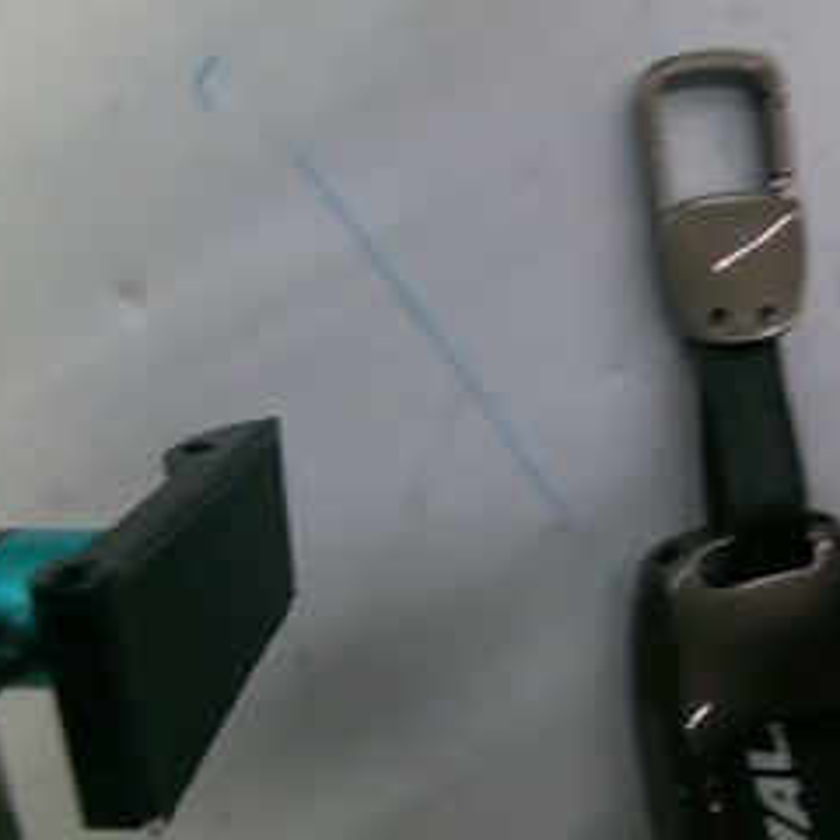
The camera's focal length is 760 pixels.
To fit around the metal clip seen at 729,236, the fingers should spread 0.021 m.
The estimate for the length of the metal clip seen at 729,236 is 0.043 m.
